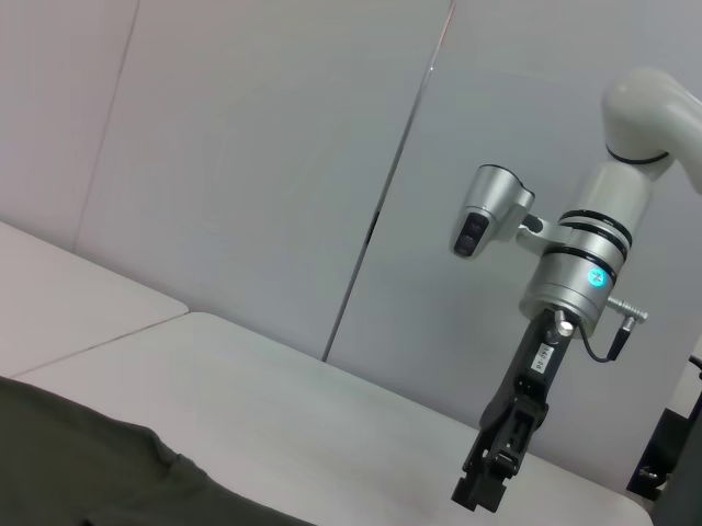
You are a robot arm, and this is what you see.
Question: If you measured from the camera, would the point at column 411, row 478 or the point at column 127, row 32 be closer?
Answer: point at column 411, row 478

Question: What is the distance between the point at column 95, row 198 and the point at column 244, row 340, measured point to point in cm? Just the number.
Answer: 28.2

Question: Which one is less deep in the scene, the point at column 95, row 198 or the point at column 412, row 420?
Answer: point at column 412, row 420

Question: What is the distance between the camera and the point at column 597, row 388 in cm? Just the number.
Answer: 77.5

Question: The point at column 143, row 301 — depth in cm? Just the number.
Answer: 82.0

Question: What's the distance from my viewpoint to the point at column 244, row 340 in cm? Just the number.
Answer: 81.4

